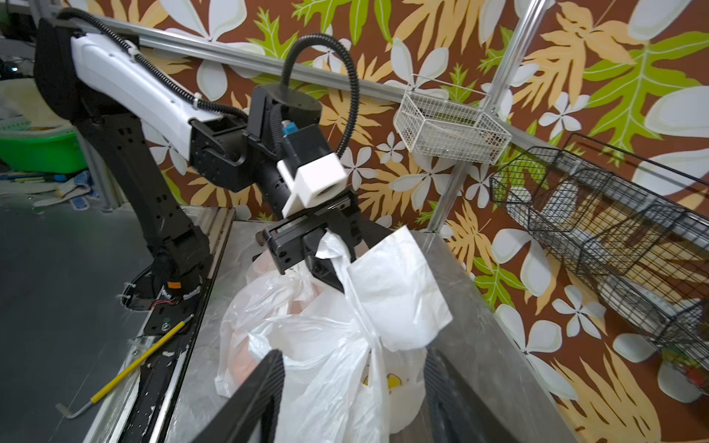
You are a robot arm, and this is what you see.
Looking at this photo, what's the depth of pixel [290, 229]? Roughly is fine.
9 inches
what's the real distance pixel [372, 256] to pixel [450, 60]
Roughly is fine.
28 inches
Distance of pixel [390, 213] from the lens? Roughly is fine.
36 inches
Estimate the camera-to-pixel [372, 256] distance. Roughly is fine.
6 inches
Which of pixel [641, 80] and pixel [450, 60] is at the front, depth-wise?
pixel [641, 80]
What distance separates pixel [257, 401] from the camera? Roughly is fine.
3 inches
